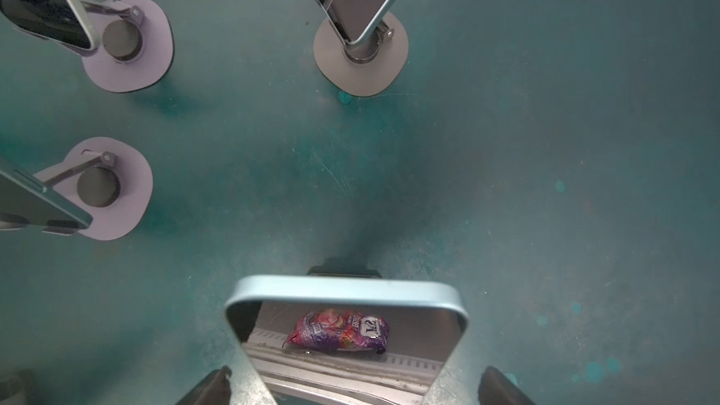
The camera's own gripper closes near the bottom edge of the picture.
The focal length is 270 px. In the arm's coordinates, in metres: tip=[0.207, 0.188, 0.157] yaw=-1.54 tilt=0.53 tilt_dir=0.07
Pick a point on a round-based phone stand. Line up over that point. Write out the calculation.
Round-based phone stand: pixel (364, 76)
Where the gripper would land: (356, 302)
Error right in the image ≈ 0.006 m
Error up in the image ≈ 0.193 m
Image right, in the arm's axes = (cos(yaw), sin(yaw)) = (cos(-1.54), sin(-1.54)) = (0.031, -1.000)
Image up, in the arm's axes = (-sin(yaw), cos(yaw)) = (1.000, 0.031)
Move = error right · image right + error up · image up = 0.006 · (0.031, -1.000) + 0.193 · (1.000, 0.031) = (0.193, 0.000) m
New position = tip + move = (0.207, 0.188) + (0.193, 0.000) = (0.400, 0.188) m
Distance to move = √(0.193² + 0.000²) = 0.193 m
Lined up before moving (within 0.02 m)? 0.193 ≥ 0.02, so no
